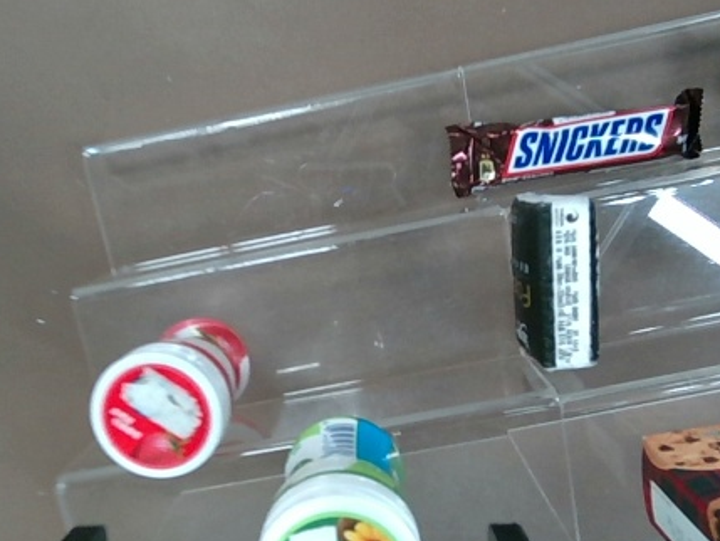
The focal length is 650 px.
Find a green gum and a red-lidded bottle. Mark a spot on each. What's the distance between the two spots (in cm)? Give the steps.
Green gum: at (338, 540), depth: about 20.3 cm
Red-lidded bottle: at (165, 399), depth: about 26.1 cm
Offset in the image plane: about 7.9 cm
Depth offset = 26.1 - 20.3 = 5.8 cm
Distance = sqrt(offset in the image plane^2 + depth offset^2) = sqrt(7.9^2 + 5.8^2) = 9.8 cm
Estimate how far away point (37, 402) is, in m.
0.443
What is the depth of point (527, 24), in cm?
39.4
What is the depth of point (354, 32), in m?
0.397
